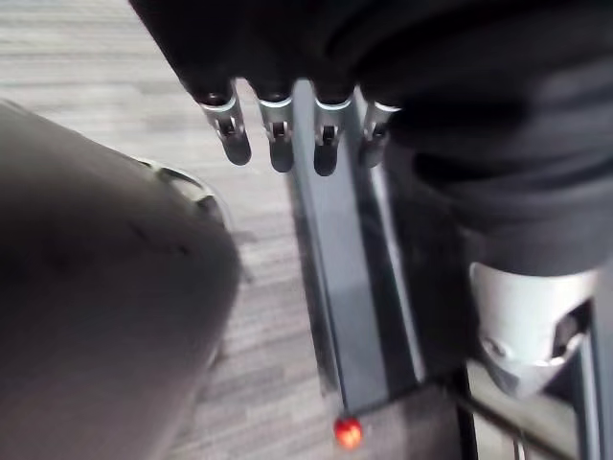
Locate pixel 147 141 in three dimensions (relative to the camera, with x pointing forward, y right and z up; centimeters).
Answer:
(56.8, -32.7, 18.9)

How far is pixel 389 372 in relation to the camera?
576 mm

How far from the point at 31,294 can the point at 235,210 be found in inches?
21.10

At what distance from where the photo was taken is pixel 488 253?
0.10m

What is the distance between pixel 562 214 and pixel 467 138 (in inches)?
1.37

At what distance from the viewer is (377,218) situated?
1.891 feet

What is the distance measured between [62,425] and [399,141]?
0.15 m

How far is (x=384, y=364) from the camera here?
57.3 cm

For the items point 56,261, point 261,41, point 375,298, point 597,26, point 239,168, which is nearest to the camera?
point 597,26

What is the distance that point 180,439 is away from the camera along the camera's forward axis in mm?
584

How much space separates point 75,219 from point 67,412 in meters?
0.08

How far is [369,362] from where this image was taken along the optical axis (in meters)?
0.56

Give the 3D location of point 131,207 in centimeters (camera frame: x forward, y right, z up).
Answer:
(16.7, -10.5, 1.8)

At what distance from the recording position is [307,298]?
2.227 feet

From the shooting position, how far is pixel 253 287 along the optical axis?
2.097 ft

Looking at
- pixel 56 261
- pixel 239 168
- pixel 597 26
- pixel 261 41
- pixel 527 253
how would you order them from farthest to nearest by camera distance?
pixel 239 168, pixel 56 261, pixel 527 253, pixel 261 41, pixel 597 26

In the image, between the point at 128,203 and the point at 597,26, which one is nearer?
the point at 597,26

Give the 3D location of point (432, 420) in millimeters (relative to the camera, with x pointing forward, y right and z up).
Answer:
(773, 302, -472)

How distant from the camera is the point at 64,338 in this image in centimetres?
11.0

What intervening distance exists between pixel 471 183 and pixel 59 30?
0.77m

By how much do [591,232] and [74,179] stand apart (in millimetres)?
202

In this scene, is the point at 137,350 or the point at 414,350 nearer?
the point at 137,350

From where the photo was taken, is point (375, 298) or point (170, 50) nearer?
point (170, 50)
